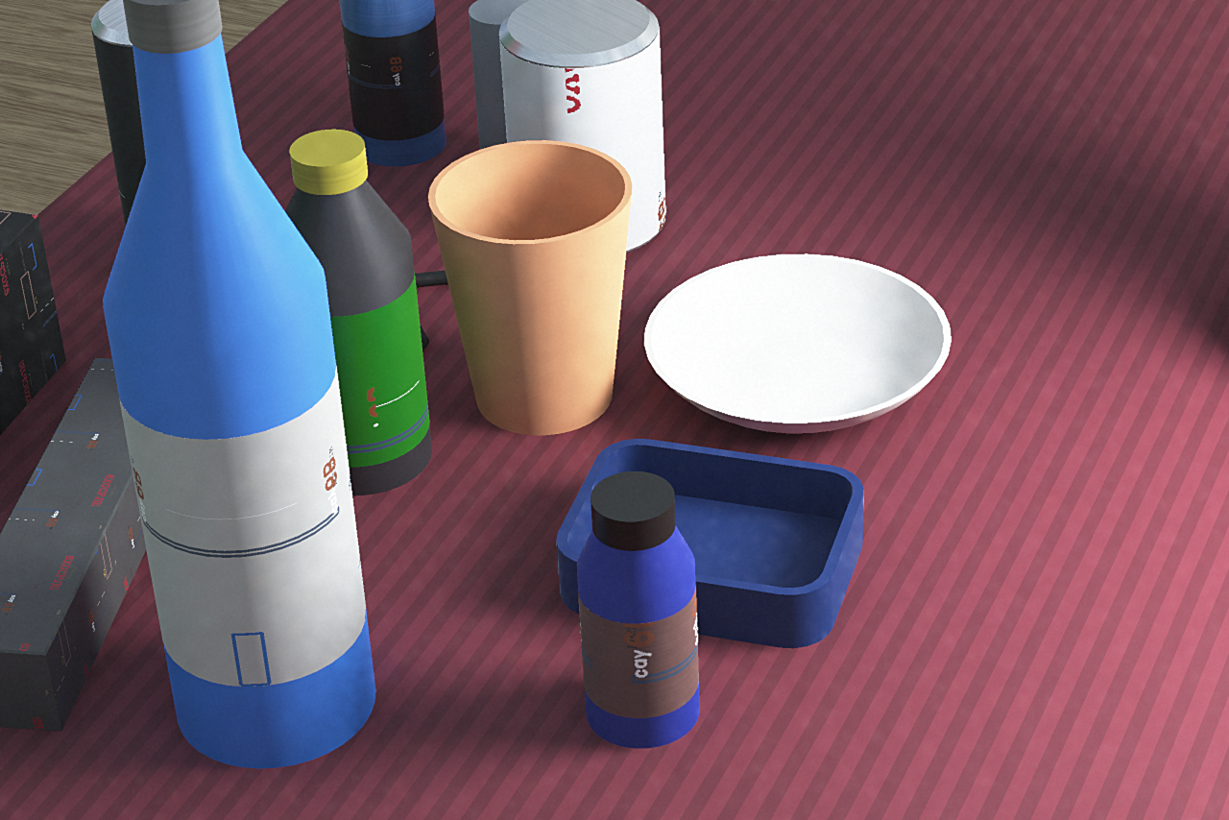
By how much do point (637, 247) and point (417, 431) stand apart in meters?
0.194

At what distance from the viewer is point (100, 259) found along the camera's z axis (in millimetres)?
1300

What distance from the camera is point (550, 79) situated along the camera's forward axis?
4.008 ft

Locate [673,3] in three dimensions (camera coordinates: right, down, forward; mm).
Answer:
(33, -226, 1499)

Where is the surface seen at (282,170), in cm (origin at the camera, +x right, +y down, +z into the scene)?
(-16.8, -12.1, 136.4)

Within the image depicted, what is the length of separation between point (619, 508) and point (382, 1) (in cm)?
44.4

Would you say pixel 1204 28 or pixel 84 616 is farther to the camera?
pixel 1204 28

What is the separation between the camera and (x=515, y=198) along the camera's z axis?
117.2cm

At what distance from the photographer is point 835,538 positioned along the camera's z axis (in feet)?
3.456

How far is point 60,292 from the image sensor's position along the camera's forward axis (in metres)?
1.277

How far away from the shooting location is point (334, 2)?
59.76 inches

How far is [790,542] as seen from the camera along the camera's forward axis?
1090mm

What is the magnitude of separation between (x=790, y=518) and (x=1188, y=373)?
0.206m

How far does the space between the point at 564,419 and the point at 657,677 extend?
20.7 cm

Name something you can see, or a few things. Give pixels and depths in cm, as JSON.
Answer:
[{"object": "bowl", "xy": [797, 342], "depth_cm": 120.8}]

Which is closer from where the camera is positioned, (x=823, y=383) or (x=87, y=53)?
(x=823, y=383)

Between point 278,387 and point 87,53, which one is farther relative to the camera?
point 87,53

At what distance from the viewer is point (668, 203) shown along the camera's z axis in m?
1.321
